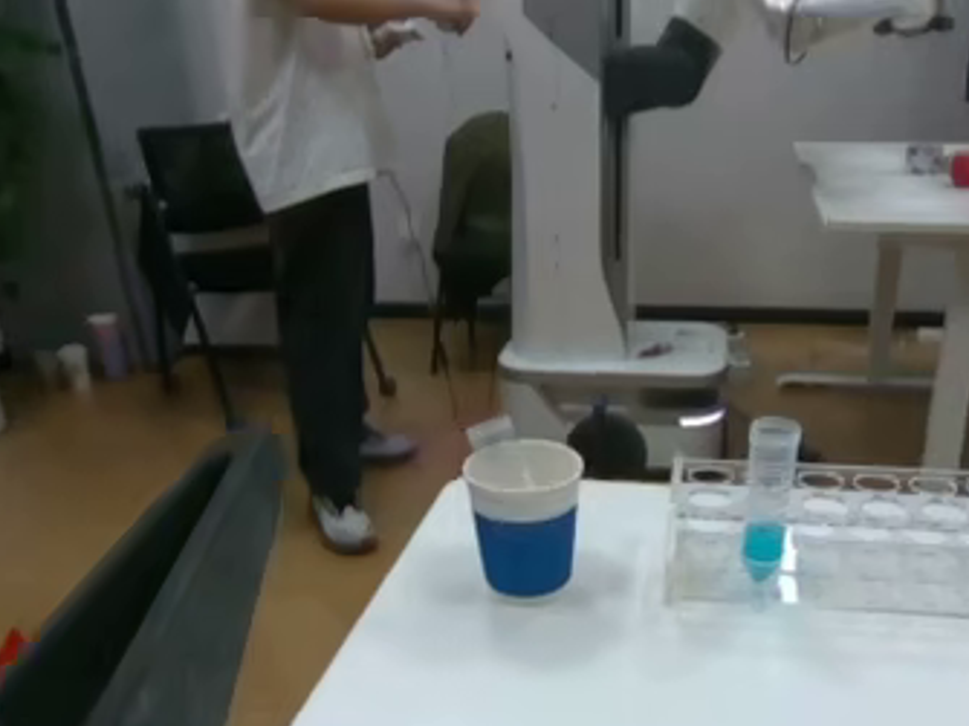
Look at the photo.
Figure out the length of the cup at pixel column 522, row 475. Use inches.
About 4.1 in.

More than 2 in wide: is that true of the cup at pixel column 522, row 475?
Yes.

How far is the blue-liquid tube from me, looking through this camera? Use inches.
About 22.5 in.

